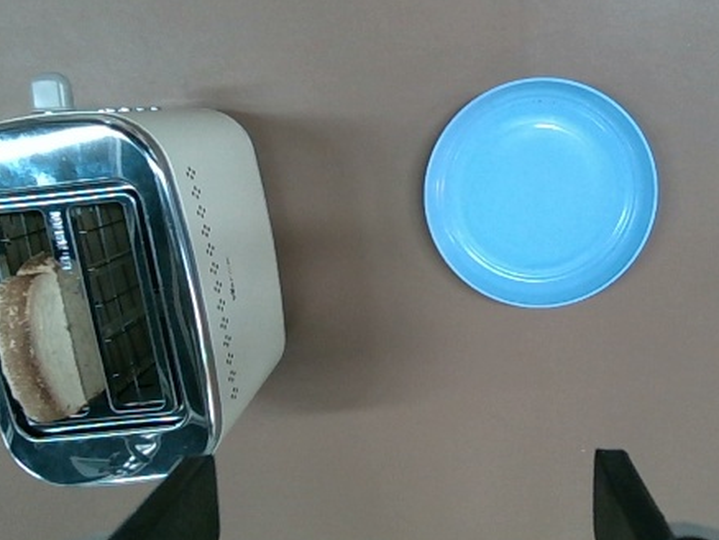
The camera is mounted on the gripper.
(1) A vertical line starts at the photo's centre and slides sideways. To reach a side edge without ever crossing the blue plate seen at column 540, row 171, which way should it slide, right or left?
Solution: left
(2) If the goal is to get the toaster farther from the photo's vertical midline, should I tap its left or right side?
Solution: right
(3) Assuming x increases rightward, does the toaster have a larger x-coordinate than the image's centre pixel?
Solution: no
